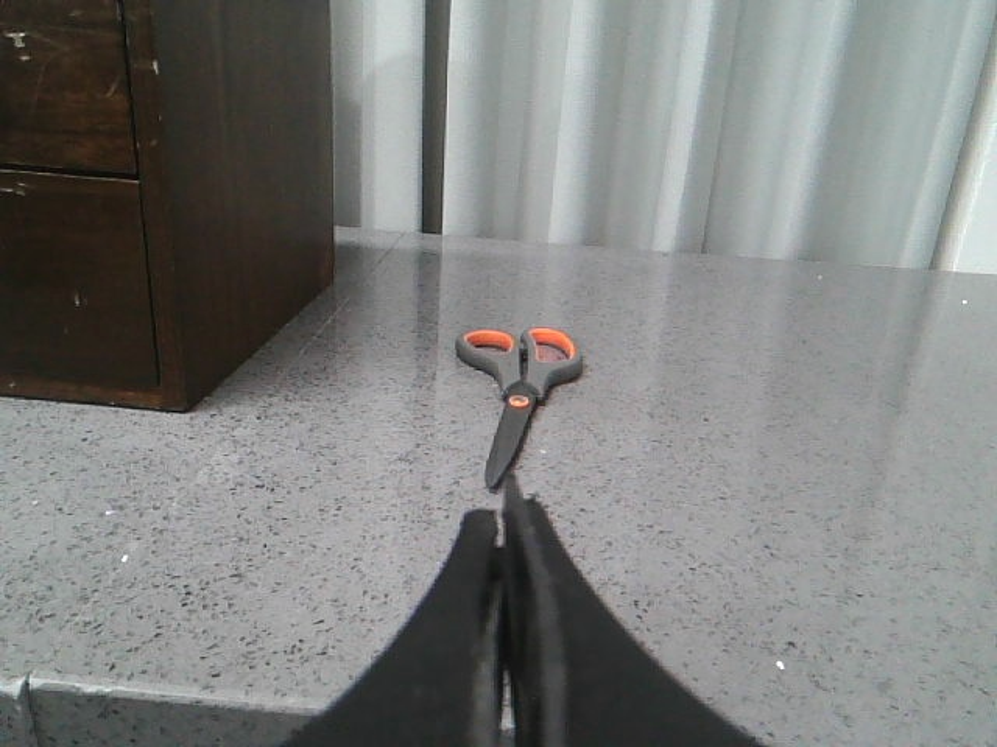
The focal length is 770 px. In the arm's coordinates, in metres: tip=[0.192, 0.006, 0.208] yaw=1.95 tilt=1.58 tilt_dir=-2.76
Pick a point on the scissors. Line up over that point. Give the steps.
Scissors: pixel (519, 375)
Going straight down, the gripper lands: below the image
Gap right in the image: about 0.011 m
Gap up in the image: about 0.304 m
Image right, in the arm's axes = (cos(yaw), sin(yaw)) = (cos(1.95), sin(1.95)) = (-0.370, 0.929)
Image up, in the arm's axes = (-sin(yaw), cos(yaw)) = (-0.929, -0.370)
Move = gap right * image right + gap up * image up = 0.011 * (-0.370, 0.929) + 0.304 * (-0.929, -0.370) = (-0.286, -0.102) m
Target = tip + move = (0.192, 0.006) + (-0.286, -0.102) = (-0.094, -0.096) m
Length of the move = sqrt((-0.286)^2 + (-0.102)^2) = 0.304 m
Lined up before moving (within 0.02 m)? 0.304 >= 0.02, so no
